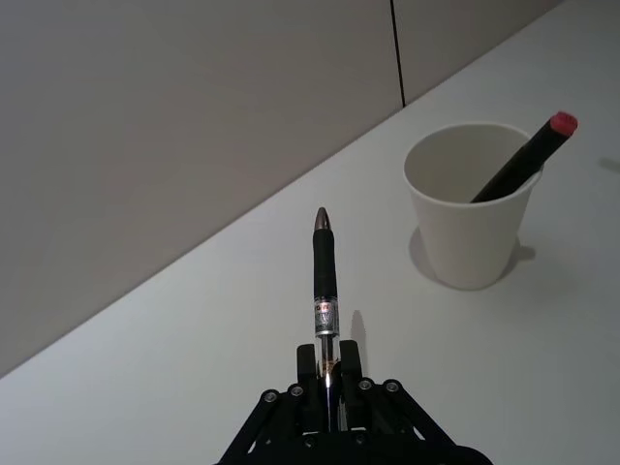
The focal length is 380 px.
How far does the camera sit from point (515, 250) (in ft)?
1.017

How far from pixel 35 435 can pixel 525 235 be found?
0.423m

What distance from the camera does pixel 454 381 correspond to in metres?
0.257

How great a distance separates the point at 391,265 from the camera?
32.9 cm

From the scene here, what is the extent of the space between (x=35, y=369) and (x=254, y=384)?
20.5cm

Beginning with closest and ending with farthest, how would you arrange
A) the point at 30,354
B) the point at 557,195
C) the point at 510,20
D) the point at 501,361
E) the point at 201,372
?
the point at 501,361, the point at 201,372, the point at 557,195, the point at 30,354, the point at 510,20

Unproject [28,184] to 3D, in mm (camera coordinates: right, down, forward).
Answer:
(-242, -36, 323)

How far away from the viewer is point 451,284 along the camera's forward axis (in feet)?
0.989

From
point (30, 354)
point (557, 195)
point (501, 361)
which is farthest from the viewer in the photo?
point (30, 354)

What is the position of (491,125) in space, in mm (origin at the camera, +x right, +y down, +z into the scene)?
(123, -70, 261)

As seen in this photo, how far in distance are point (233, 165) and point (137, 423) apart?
0.868ft

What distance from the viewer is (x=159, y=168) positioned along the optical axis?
0.382 meters

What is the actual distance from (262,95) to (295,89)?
1.65 inches

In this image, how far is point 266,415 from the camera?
0.474 ft

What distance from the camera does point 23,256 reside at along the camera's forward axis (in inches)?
13.85

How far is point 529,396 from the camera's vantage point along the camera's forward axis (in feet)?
0.797

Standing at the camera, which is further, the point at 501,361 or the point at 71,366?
the point at 71,366

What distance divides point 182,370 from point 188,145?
214mm

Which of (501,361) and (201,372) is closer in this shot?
(501,361)

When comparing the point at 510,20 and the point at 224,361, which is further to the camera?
the point at 510,20

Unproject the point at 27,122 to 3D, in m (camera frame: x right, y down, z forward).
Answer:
(-0.225, -0.083, 0.300)

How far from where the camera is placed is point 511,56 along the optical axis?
0.486 m

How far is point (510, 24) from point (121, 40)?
1.763 feet
